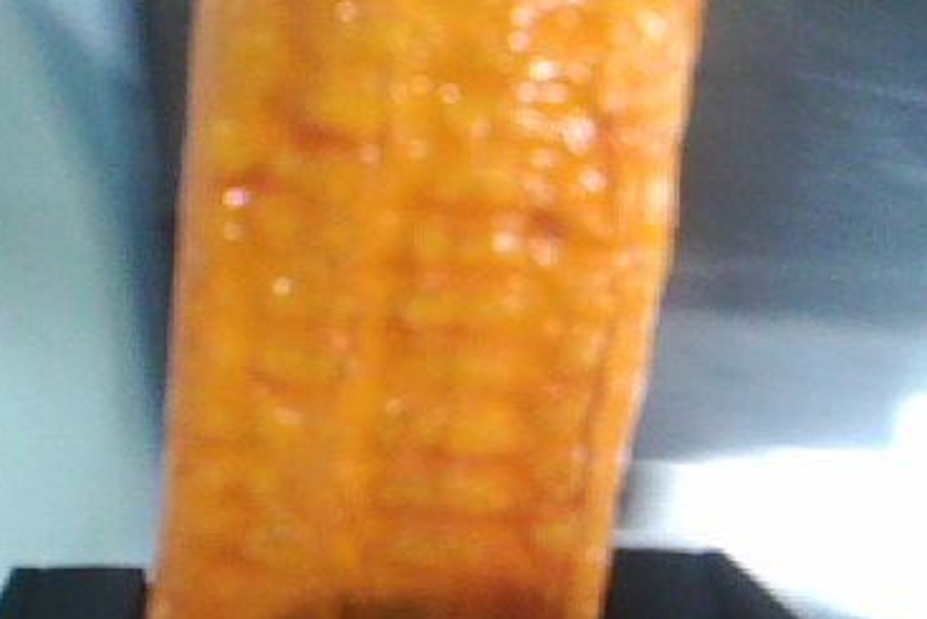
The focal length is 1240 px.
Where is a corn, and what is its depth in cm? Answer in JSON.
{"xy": [423, 322], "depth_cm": 8.5}
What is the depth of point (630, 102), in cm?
8.6
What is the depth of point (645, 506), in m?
0.18
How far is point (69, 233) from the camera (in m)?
0.18
